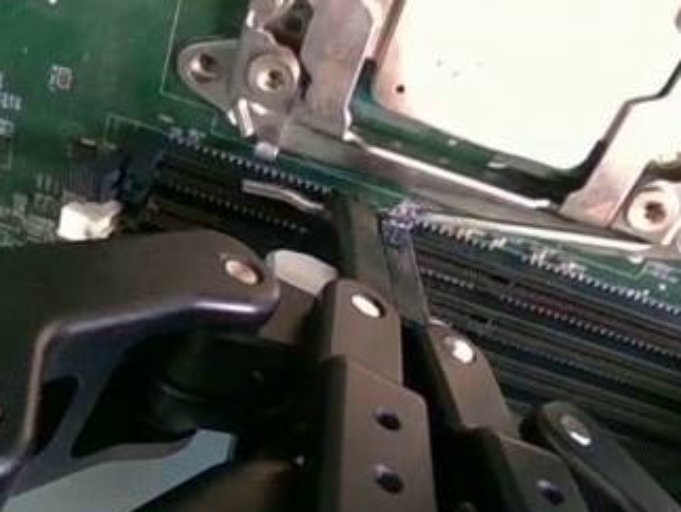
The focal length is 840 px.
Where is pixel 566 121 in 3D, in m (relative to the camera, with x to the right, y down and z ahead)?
(0.037, -0.022, 0.139)

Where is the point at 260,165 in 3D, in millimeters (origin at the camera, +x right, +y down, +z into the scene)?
(-15, -17, 158)

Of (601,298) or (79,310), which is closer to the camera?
(79,310)

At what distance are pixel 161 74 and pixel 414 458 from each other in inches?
3.63

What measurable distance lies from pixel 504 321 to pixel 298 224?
0.047 m

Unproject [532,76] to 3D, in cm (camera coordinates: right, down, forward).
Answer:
(3.0, -2.8, 13.5)

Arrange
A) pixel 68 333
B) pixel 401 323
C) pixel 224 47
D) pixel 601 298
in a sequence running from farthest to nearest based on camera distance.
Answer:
pixel 601 298, pixel 224 47, pixel 401 323, pixel 68 333

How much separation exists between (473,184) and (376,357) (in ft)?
0.173

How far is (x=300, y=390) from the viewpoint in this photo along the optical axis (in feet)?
0.343

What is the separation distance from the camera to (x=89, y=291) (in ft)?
0.305

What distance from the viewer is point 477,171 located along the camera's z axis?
152 mm

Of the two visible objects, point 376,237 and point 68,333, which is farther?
point 376,237

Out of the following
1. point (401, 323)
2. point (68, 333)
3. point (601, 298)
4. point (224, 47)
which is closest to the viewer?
point (68, 333)

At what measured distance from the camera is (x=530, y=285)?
0.166m

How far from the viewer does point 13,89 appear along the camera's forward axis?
0.511 ft

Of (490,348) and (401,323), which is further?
(490,348)

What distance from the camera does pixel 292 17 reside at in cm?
13.9

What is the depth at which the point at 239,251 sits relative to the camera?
0.115m

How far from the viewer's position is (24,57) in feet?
0.499

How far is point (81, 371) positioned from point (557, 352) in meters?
0.112

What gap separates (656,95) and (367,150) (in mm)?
48

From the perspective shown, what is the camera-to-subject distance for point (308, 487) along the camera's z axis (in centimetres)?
8.1

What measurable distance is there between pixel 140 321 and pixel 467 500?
0.145ft
